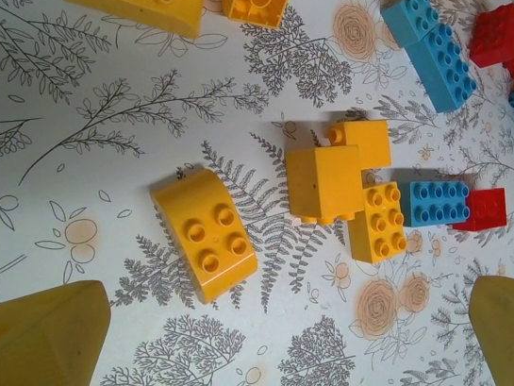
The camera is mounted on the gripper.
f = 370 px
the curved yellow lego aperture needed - 3.1cm
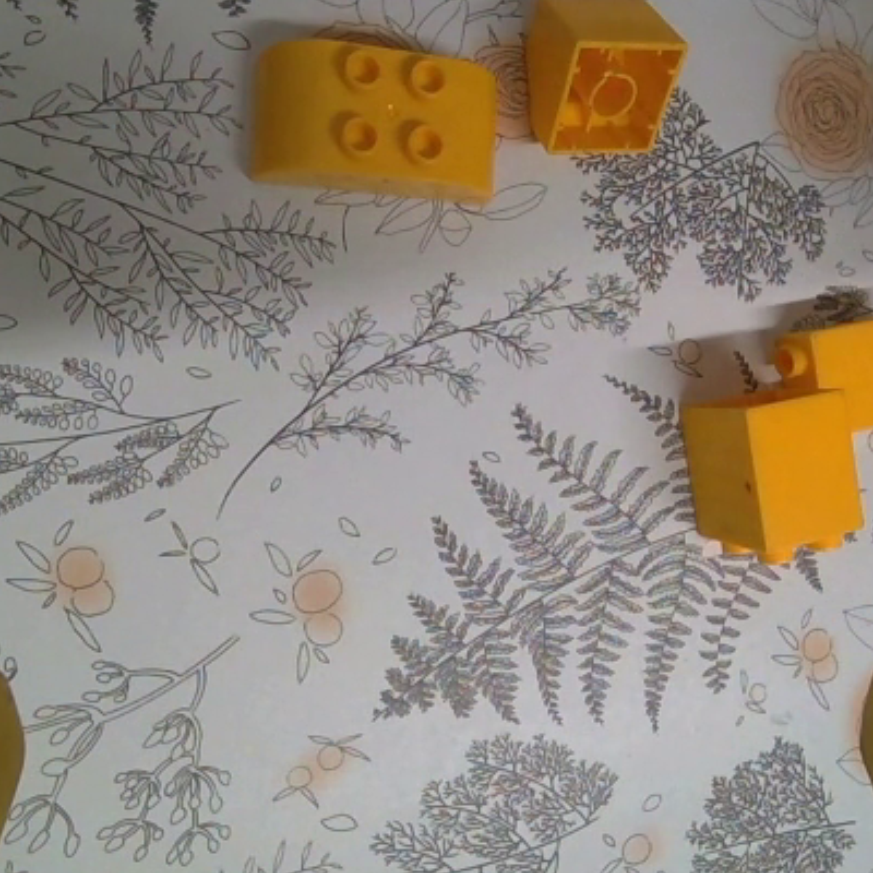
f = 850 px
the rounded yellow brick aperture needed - 3.5cm
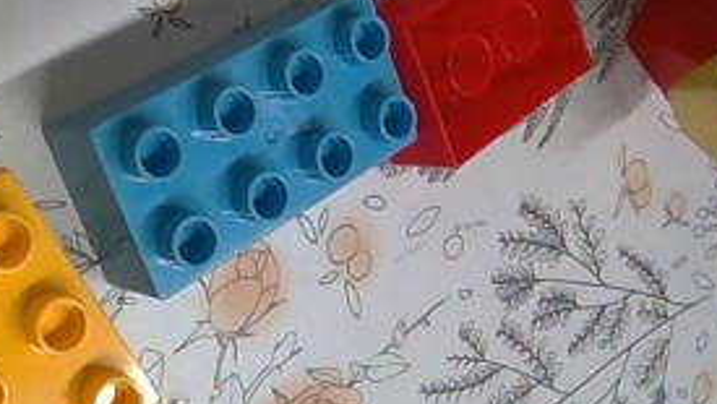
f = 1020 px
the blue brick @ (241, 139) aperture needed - 3.1cm
